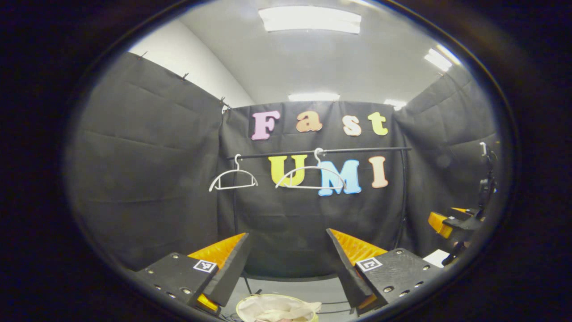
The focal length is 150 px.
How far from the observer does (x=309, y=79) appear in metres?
2.451

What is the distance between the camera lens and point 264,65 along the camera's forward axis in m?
2.072

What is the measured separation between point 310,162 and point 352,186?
441mm

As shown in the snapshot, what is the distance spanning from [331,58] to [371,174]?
7.607 feet

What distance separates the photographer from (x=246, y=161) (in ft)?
4.303

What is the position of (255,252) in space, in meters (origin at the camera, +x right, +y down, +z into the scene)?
(-0.271, 0.910, 1.039)

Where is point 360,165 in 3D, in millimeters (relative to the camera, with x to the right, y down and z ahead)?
(674, 20, 1160)

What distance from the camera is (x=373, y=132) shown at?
4.100 feet

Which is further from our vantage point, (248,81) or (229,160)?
(248,81)

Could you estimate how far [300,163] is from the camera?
49.73 inches

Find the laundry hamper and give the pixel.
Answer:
[278,306]

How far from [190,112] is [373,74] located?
310.9 cm

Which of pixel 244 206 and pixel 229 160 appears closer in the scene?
pixel 244 206

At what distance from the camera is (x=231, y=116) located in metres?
1.496

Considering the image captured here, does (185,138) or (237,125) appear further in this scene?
(237,125)

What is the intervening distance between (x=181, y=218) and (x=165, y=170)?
0.418 m

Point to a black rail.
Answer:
(357, 150)

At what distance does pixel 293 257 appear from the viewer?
101.0 cm

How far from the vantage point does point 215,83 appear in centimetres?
177.6
